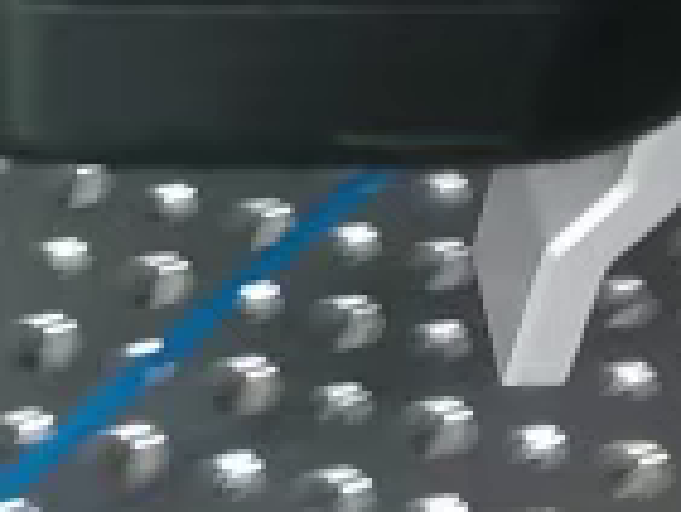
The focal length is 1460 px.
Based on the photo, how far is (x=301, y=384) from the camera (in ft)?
0.665

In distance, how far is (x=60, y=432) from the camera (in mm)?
187

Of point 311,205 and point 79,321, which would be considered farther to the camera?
point 311,205

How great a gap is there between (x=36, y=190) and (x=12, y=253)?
0.039 feet

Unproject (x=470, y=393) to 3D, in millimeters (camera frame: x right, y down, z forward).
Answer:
(18, 19, 211)

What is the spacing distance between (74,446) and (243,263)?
0.040m

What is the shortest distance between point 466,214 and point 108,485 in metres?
0.075

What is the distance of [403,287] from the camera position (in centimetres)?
21.8

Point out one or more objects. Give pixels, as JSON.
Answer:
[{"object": "blue cable", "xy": [55, 441]}]

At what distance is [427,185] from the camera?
23.0cm

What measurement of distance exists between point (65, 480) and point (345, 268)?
0.183 feet

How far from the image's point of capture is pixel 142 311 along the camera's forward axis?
7.92 inches

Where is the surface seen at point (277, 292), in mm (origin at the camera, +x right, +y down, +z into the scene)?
(-9, 5, 210)

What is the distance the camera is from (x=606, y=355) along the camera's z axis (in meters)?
0.223

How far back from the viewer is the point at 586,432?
0.213 metres

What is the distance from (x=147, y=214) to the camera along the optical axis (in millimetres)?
211
